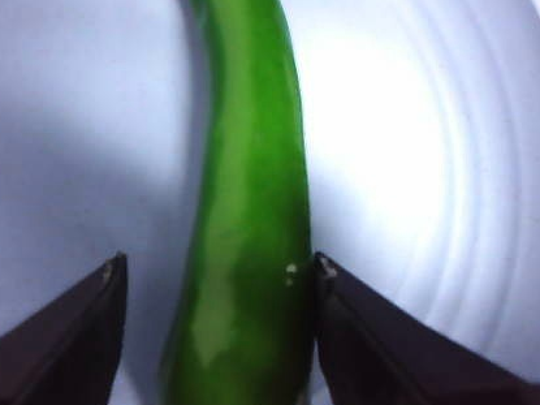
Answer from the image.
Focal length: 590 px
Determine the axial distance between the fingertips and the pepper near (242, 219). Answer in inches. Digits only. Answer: 0.2
